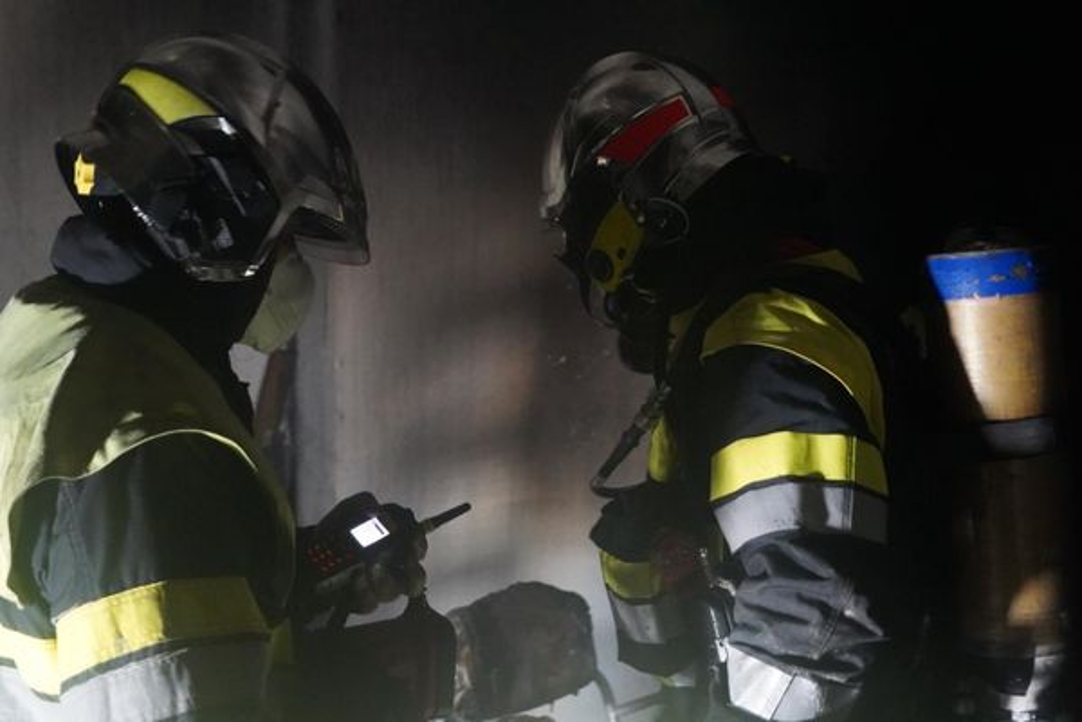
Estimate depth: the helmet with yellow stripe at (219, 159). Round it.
around 158 cm
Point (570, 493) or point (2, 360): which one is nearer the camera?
point (2, 360)
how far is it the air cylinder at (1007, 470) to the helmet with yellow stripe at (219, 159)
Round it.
around 87 cm
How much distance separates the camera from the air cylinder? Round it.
around 172 cm
